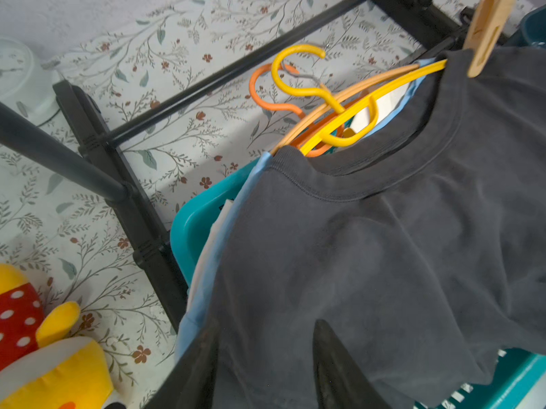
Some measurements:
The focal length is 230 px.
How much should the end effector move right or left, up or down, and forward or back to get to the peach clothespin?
187 mm to the right, then 115 mm up, then 178 mm forward.
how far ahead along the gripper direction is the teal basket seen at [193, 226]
109 mm.
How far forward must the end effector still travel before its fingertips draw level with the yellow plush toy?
87 mm.
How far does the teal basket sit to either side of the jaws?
68 mm to the left.
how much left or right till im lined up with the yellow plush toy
257 mm to the left.
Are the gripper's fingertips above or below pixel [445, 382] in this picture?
Above.
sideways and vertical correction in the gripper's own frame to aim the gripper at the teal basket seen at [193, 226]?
68 mm to the left, then 21 mm down.
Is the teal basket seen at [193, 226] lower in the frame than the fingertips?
No.
